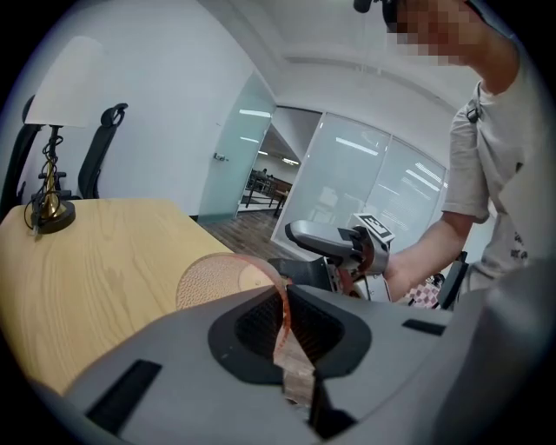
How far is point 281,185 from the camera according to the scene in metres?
4.063

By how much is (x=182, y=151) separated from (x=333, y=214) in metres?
2.088

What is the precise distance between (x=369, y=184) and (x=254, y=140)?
1919 mm

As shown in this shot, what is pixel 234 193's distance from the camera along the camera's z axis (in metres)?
2.166

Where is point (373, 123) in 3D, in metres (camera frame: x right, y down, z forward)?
(1.393, -1.479, 1.454)

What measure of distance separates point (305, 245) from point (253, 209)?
3.491m

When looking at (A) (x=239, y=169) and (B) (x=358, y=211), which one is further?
(A) (x=239, y=169)

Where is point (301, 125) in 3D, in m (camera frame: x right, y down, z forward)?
(0.519, -2.341, 2.747)

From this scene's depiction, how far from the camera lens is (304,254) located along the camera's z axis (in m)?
2.095

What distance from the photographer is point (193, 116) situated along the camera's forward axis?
1011mm

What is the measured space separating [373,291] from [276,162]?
4.408 metres

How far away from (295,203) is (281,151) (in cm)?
239.6

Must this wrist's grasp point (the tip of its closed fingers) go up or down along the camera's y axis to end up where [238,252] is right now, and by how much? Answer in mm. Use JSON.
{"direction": "down", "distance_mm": 324}

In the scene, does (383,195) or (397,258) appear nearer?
(397,258)

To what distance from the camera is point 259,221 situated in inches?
116.94

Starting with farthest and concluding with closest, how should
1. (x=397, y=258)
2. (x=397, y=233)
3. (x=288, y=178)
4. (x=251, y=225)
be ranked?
(x=288, y=178) > (x=251, y=225) > (x=397, y=233) > (x=397, y=258)

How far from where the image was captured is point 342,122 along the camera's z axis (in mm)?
1608

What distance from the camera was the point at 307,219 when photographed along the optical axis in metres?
2.008

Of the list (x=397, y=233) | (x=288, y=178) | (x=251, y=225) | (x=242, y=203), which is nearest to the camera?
(x=397, y=233)

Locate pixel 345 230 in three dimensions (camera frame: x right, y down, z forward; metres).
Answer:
(0.076, 0.010, 0.145)

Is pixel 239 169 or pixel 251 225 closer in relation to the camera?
pixel 239 169

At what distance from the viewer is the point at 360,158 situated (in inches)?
63.36

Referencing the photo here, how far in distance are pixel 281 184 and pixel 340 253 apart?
4.099 m

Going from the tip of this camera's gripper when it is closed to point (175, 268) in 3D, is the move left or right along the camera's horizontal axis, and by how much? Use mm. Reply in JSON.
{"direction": "left", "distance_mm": 205}

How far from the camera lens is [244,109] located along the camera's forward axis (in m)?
1.474

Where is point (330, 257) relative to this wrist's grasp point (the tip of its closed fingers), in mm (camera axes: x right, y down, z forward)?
(47, -14, 27)

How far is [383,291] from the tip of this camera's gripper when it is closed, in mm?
118
